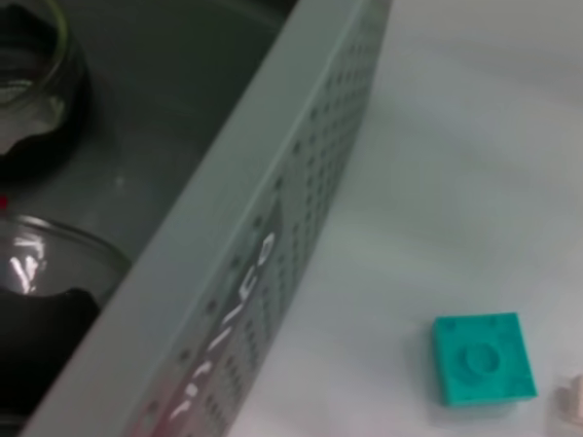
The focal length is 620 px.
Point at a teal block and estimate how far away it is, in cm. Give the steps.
Location: (483, 364)
Endpoints: (435, 364), (526, 353)
Apparent size = sqrt((526 - 435)^2 + (364 - 353)^2) = 92 px
Physical size ≈ 3.3 cm
Depth = focal length * physical size / apparent size = 620 * 3.3 / 92 = 22.2 cm
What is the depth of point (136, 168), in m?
0.264
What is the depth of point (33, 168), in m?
0.250
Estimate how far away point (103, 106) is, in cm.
27.6
